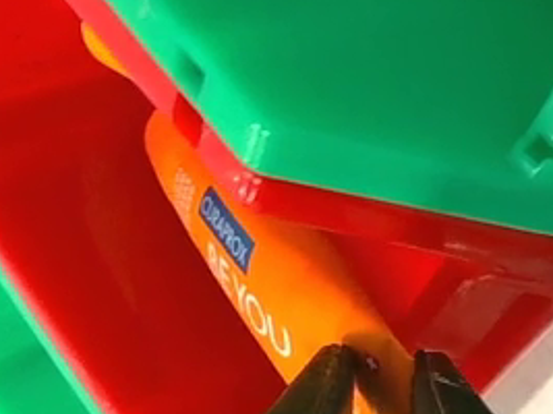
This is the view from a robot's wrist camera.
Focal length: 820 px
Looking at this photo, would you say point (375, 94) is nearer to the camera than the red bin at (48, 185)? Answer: Yes
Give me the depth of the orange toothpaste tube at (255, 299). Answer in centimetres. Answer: Approximately 17.5 centimetres
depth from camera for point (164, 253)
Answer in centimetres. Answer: Approximately 24.4 centimetres
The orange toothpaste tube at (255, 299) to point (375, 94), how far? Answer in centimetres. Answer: Approximately 6.8 centimetres
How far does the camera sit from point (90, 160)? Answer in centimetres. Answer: Approximately 26.0 centimetres
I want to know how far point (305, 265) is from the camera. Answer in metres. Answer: Approximately 0.166 metres
